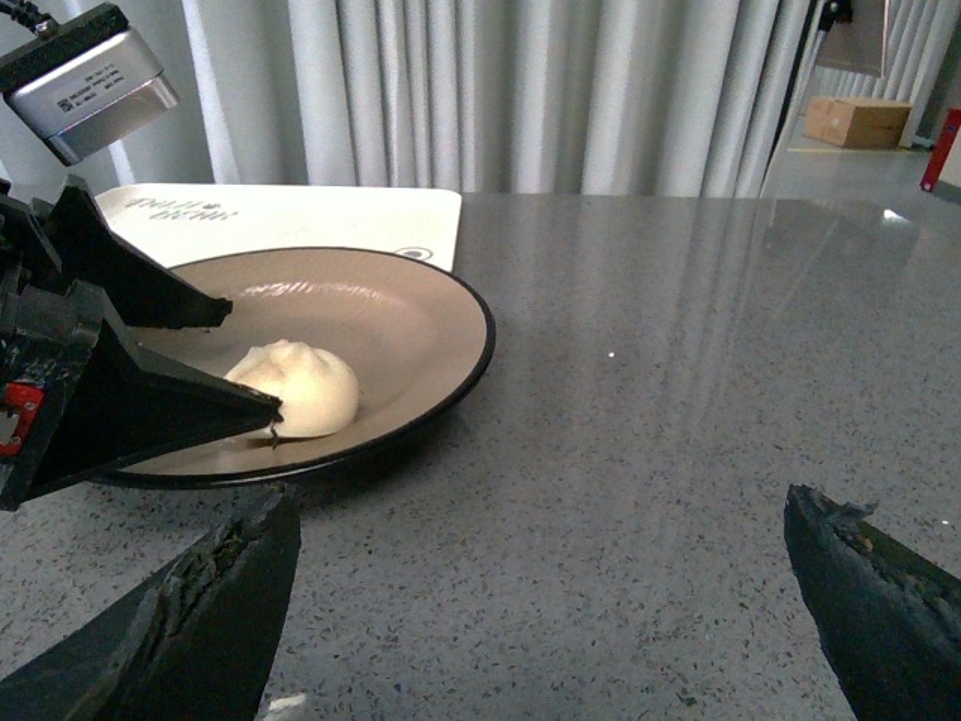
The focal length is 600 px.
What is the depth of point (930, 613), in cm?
7.1
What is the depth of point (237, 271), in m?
0.37
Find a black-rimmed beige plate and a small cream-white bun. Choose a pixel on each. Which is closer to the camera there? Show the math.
Black-rimmed beige plate: pixel (412, 329), depth ≈ 33.8 cm
Small cream-white bun: pixel (319, 389), depth ≈ 22.9 cm
Compare the depths: 22.9 < 33.8
Closer to the camera: small cream-white bun
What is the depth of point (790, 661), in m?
0.20
